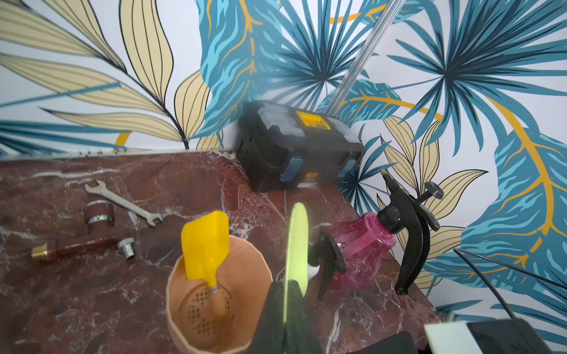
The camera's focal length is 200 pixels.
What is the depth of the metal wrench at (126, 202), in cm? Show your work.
Real span ~ 12.6 cm
Endpoints: (95, 186), (156, 218)
Span in pixels = sqrt((156 - 95)**2 + (218 - 186)**2) = 69 px
Distance from the camera = focal length * real span / span in pixels = 200 * 12.6 / 69 = 36.5 cm
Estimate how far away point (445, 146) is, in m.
0.577
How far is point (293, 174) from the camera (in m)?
0.548
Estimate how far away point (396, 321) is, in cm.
49.8
